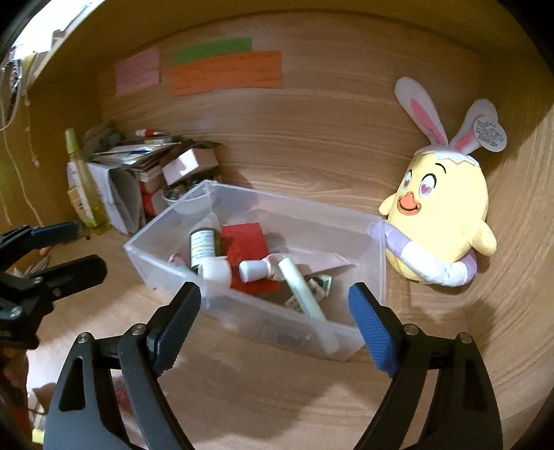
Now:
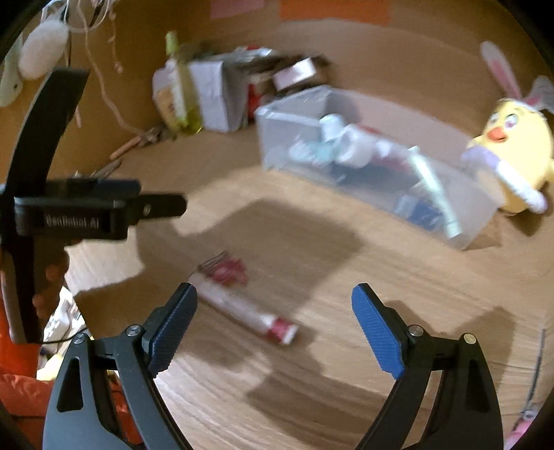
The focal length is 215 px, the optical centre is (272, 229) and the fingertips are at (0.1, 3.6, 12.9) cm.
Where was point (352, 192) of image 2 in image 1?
[219, 318]
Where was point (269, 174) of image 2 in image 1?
[155, 294]
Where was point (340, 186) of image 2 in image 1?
[209, 311]
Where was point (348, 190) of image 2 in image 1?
[216, 315]
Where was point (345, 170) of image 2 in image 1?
[208, 299]
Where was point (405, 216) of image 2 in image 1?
[274, 339]
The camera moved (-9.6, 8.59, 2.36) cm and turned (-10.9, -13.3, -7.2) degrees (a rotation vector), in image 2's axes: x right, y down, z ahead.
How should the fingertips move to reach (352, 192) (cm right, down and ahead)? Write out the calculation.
Match in image 1: (219, 318)
Lens distortion: too large to triangulate
Depth by eye ≈ 20.9 cm
Right of the camera ≈ 8.2 cm
Down from the camera ≈ -3.8 cm
From the fingertips = (right, down, depth) - fingertips = (8.2, -3.8, 20.9) - (0.1, 3.6, 12.9) = (8.1, -7.4, 8.0) cm
Between the fingers? no
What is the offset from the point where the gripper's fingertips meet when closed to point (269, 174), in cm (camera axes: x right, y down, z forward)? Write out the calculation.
Match in image 1: (155, 294)
Lens distortion: too large to triangulate
Depth by eye ≈ 25.0 cm
Right of the camera = (x - centre x) · depth / focal length = (269 - 272) · 25.0 / 215 = -0.3 cm
Down from the camera = (y - centre y) · depth / focal length = (174 - 229) · 25.0 / 215 = -6.4 cm
From the fingertips = (right, down, depth) - fingertips = (-0.3, -6.4, 25.0) - (0.1, 3.6, 12.9) = (-0.4, -10.0, 12.1) cm
Between the fingers? no
